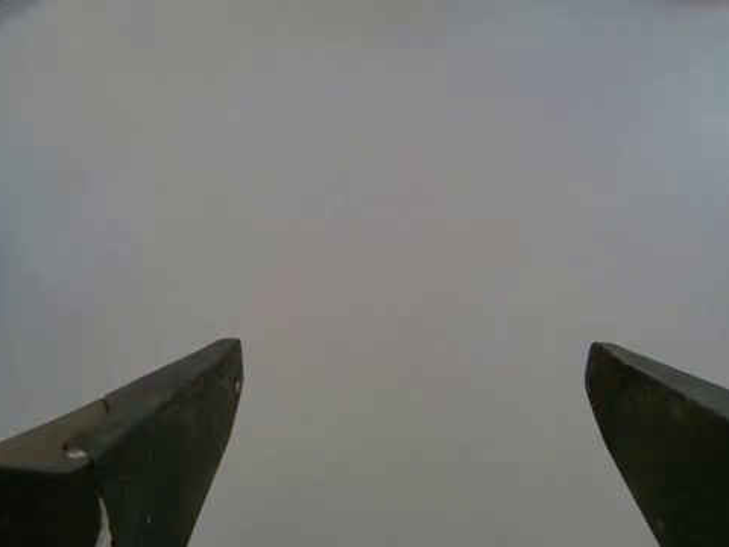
Input: Distance of the spot at pixel column 549, row 499 from camera < 400 millimetres? Answer yes or no.
Output: Yes.
Input: Calculate the distance from the spot at pixel column 421, row 180 to the spot at pixel column 160, row 394. Measure in mm. Roughly is fine. Write numbers in words.
Output: Two hundred seventy-three millimetres.
Input: Distance of the spot at pixel column 523, row 500 from the lens, in mm? Roughly is fine. Write numbers in words.
Output: Two hundred fifty-seven millimetres.
